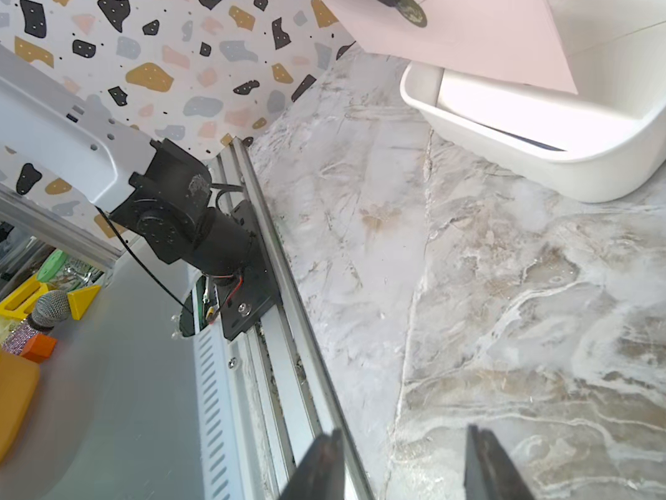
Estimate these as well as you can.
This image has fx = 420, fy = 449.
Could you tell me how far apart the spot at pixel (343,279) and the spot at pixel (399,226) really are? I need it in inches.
Looks like 2.8 in.
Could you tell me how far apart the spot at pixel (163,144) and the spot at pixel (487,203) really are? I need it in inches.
Looks like 12.7 in.
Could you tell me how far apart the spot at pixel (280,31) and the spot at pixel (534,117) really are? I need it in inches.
Looks like 20.7 in.
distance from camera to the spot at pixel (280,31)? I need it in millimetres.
Estimated at 703 mm.
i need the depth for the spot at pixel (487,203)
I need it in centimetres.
It's 33.1 cm away.
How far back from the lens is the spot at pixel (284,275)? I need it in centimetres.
47.0 cm or so.
